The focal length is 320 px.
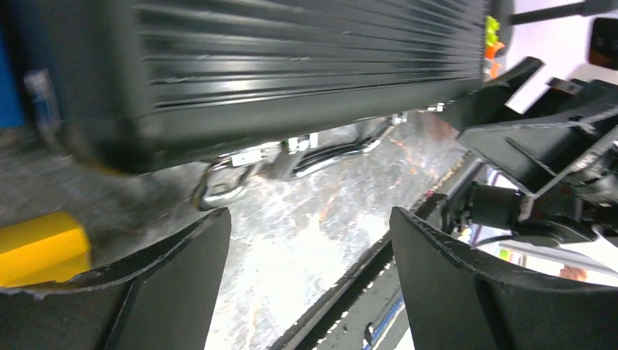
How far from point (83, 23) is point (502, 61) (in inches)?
26.62

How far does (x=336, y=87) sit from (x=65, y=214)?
0.344 ft

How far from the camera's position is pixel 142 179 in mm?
132

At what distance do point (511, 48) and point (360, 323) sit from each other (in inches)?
24.32

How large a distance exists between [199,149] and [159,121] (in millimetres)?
13

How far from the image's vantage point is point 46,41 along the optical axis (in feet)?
0.207

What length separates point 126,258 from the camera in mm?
87

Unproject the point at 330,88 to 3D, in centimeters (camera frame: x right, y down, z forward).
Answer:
(0.6, -3.2, 11.5)

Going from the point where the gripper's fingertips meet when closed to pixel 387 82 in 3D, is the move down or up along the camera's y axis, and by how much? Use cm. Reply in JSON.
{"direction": "up", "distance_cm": 6.1}

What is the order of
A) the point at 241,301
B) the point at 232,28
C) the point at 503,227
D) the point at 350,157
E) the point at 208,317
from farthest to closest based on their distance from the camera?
the point at 503,227
the point at 350,157
the point at 241,301
the point at 208,317
the point at 232,28

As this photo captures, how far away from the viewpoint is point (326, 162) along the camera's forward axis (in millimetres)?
210

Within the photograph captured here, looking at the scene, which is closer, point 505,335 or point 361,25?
point 505,335

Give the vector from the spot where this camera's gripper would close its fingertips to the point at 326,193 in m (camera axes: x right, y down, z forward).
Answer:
(0.011, -0.006, 0.079)

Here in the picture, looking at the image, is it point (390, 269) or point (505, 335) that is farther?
point (390, 269)

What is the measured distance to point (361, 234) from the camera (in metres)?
0.273

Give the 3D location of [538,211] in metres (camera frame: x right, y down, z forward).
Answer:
(0.284, 0.045, 0.395)

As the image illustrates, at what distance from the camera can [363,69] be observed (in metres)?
0.129

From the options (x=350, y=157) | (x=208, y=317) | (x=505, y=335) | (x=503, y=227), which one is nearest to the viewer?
(x=505, y=335)

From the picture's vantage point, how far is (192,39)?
74mm

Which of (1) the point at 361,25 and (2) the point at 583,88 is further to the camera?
(2) the point at 583,88

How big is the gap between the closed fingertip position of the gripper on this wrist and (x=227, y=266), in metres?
0.058

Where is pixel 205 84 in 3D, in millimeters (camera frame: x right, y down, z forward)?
(-27, -23, 78)

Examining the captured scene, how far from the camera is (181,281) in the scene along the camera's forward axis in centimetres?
9.3

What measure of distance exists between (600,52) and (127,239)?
38.9cm

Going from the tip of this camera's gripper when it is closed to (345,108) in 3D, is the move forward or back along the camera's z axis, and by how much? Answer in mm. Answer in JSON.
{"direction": "back", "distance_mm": 27}

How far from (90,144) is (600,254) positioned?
0.531 metres

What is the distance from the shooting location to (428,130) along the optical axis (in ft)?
1.162
